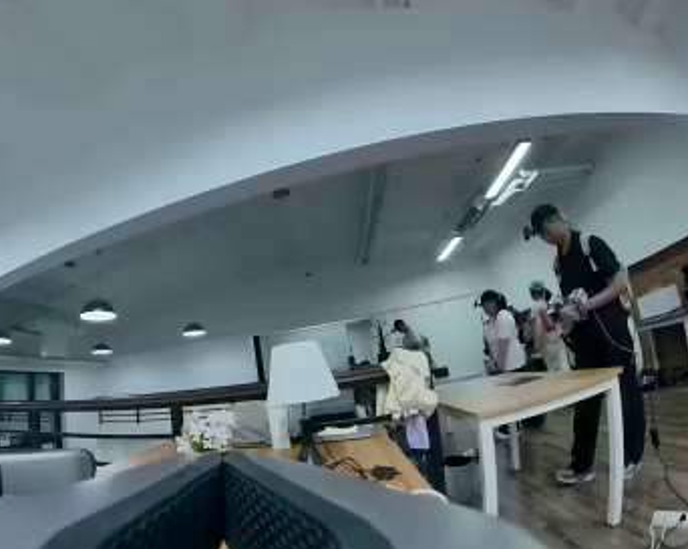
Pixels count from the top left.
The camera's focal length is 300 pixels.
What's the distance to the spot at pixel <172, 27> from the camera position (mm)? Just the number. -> 1614
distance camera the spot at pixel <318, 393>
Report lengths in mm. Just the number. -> 786
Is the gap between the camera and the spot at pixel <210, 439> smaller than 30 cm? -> no
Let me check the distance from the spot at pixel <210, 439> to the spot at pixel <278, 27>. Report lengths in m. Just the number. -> 2.659
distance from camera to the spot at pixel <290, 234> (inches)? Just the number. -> 183.9
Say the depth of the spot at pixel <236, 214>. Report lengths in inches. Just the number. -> 148.7
